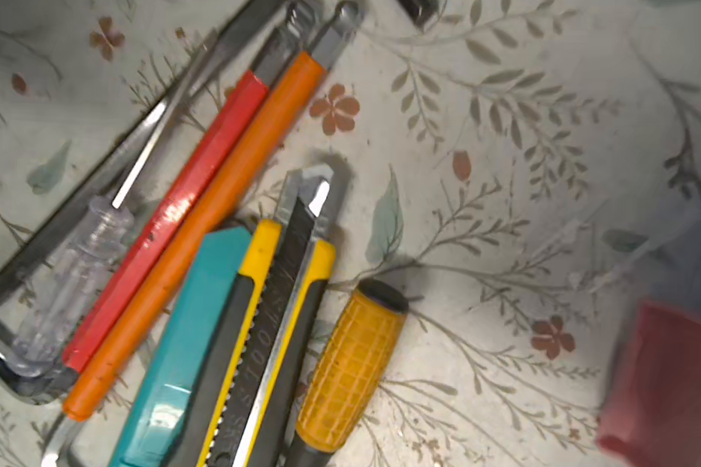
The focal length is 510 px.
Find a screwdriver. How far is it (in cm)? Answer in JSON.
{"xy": [367, 330], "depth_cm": 16.2}
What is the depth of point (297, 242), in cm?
17.3
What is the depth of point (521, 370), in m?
0.17
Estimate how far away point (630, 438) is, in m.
0.16
